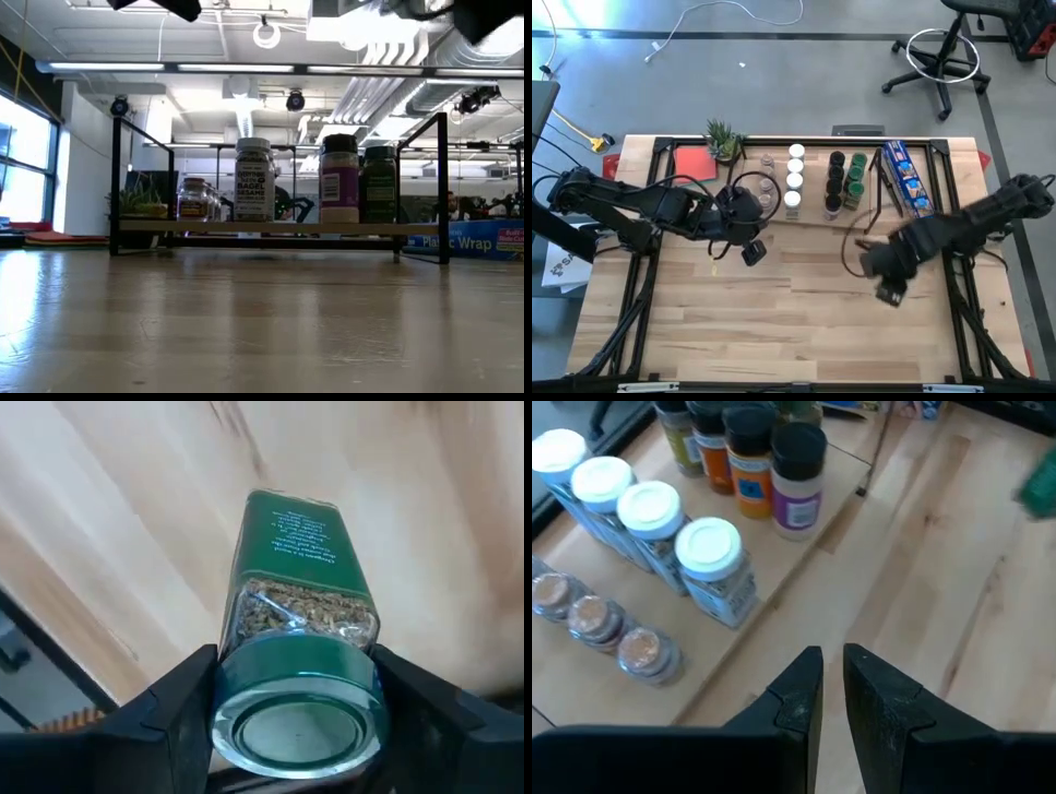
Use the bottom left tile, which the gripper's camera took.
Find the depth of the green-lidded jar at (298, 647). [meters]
0.080
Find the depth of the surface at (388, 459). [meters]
0.200
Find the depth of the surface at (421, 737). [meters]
0.071
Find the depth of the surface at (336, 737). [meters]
0.085
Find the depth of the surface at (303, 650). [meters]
0.079
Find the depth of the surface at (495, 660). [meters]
0.258
